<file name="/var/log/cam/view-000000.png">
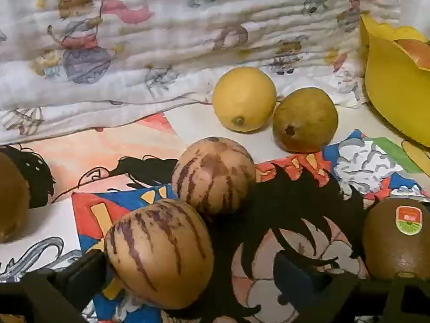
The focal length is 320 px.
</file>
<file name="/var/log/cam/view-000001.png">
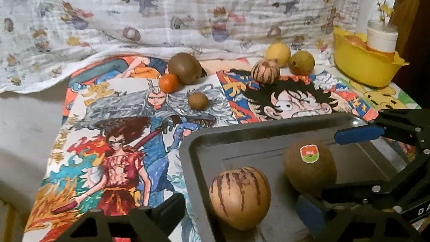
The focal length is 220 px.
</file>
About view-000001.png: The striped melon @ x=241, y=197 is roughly 5.1 centimeters across.
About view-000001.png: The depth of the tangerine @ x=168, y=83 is 33.1 centimeters.
